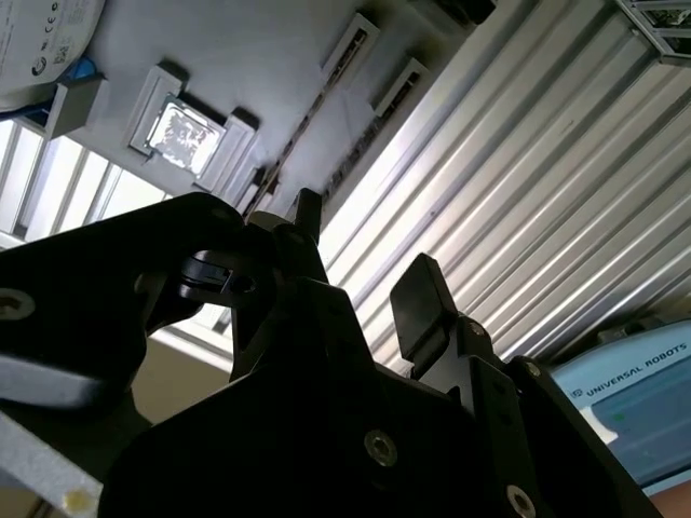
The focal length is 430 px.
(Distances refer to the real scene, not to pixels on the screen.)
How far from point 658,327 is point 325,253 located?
257 millimetres

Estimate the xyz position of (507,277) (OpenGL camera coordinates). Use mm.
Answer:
(126, -15, -327)

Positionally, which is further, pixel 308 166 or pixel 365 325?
pixel 365 325

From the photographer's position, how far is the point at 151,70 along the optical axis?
9.22 inches

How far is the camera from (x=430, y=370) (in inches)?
4.71

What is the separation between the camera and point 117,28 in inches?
9.08

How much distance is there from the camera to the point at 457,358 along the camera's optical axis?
0.106m

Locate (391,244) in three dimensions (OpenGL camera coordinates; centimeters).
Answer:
(3.4, 1.0, -30.9)

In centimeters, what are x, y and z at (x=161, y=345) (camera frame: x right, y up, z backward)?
(-15.4, -7.4, -35.9)

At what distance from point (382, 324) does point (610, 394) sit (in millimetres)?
191

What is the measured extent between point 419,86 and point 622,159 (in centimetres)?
15.4

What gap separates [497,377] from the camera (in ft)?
0.310

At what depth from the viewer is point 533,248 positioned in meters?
0.314

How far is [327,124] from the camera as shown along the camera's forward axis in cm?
26.0

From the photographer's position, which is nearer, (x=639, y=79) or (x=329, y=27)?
(x=329, y=27)

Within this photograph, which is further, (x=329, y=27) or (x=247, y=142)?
(x=247, y=142)

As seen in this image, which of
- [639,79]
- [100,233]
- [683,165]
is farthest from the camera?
[683,165]

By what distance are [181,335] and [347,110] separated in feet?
0.743

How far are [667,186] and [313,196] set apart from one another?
277 millimetres

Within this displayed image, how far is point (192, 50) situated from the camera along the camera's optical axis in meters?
0.237

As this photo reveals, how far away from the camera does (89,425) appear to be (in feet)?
0.201

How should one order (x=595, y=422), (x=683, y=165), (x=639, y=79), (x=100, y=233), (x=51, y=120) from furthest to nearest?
(x=595, y=422), (x=683, y=165), (x=639, y=79), (x=51, y=120), (x=100, y=233)

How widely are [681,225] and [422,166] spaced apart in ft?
0.650
